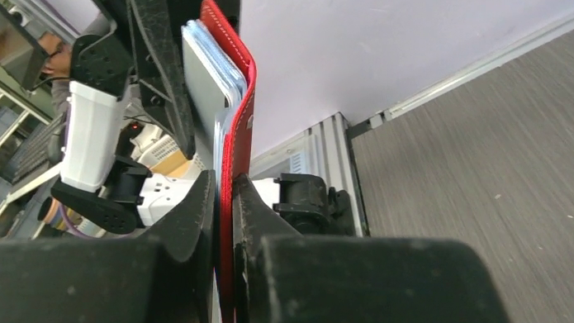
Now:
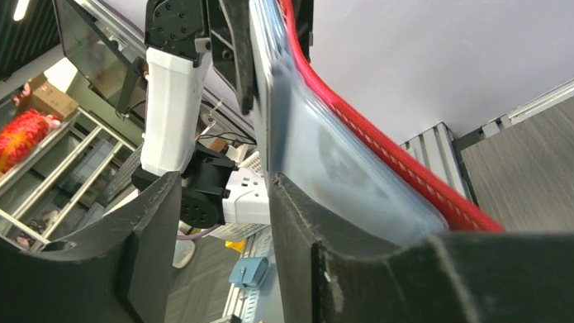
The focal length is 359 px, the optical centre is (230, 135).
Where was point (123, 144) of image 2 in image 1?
[30, 113]
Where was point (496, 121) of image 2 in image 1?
[381, 113]
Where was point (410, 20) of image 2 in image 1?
[316, 19]
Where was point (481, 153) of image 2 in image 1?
[366, 142]
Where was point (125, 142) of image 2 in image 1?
[32, 111]
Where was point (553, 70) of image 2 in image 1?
[425, 73]
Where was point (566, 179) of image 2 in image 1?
[423, 168]
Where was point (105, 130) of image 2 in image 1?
[7, 97]
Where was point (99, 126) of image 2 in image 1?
[0, 93]
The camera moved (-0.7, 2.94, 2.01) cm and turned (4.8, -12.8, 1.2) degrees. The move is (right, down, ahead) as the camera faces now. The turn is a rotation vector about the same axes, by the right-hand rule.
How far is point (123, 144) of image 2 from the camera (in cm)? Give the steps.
Match in image 1: (30, 113)
Lens distortion: small
With the camera's turn undone = (30, 113) rotated by (-4.8, 12.8, -1.2) degrees = (125, 147)
Shift in y = 147 - 144 = 3 px, too small to triangulate
Depth by eye ≈ 429.7 cm
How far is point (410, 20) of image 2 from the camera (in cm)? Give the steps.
Match in image 1: (316, 19)
Lens distortion: small
With the camera's turn undone = (316, 19) rotated by (-4.8, 12.8, -1.2) degrees = (401, 41)
Shift in y = 41 - 20 = 21 px
Pixels from centre = 41 - 135 = -94 px
Depth = (focal length × move down - pixels from centre × move ahead) / shift = (359 × 2.94 - (-94) × 2.01) / 21 = (1055.46 - (-188.94)) / 21 = 1244.4 / 21 = 59.3 cm
